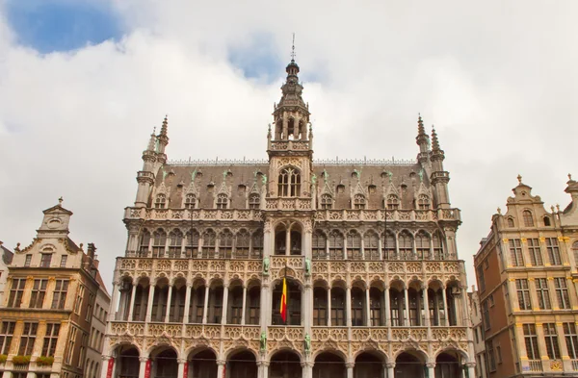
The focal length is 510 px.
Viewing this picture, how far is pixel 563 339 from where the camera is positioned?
4078cm

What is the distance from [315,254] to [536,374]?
20621mm

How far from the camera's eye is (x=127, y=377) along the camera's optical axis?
44531 mm

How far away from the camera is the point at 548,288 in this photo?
42.6 metres

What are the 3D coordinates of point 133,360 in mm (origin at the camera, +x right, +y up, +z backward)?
(-13854, -15270, -45156)

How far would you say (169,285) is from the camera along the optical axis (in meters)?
44.9

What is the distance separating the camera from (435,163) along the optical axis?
2026 inches

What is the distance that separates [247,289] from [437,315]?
17249 mm

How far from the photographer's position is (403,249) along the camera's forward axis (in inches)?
1897

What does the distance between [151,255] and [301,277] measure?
14660 millimetres

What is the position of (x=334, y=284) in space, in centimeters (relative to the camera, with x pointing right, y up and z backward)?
(408, -851, -4525)

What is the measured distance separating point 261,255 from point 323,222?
668 cm

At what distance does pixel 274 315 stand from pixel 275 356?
3.44 meters

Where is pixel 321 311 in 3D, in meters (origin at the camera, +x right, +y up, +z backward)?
(2.92, -11.08, -45.94)

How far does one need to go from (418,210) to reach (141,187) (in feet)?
90.8

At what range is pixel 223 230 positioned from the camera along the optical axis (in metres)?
49.3

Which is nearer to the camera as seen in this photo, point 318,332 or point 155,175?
point 318,332

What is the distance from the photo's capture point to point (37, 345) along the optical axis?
145 feet

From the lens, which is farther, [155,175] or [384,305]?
[155,175]

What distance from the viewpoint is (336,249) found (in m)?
48.4

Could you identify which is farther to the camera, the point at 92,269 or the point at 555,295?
the point at 92,269
